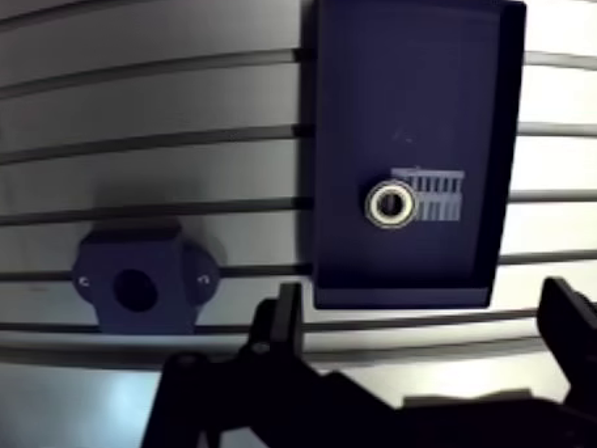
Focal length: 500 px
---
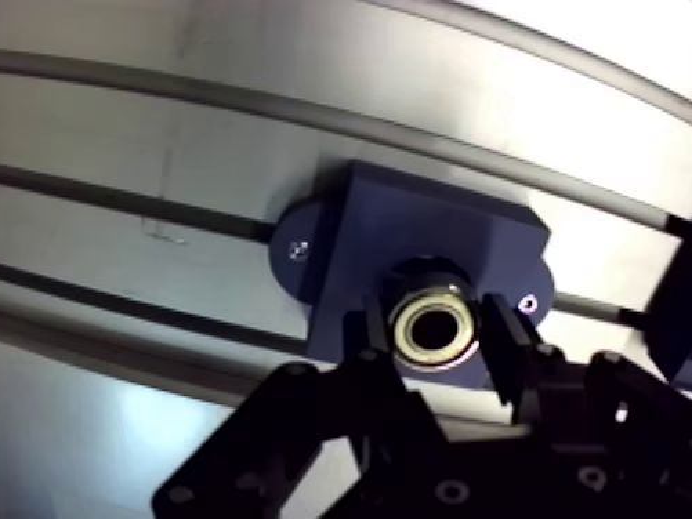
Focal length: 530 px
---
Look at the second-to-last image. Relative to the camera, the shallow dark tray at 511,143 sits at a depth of 29.5 cm.
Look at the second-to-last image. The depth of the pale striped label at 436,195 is 33.1 cm.
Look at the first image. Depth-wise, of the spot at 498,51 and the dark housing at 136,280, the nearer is the spot at 498,51.
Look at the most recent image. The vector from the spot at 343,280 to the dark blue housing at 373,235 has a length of 2.0 cm.
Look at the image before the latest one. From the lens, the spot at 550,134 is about 32.0 cm away.
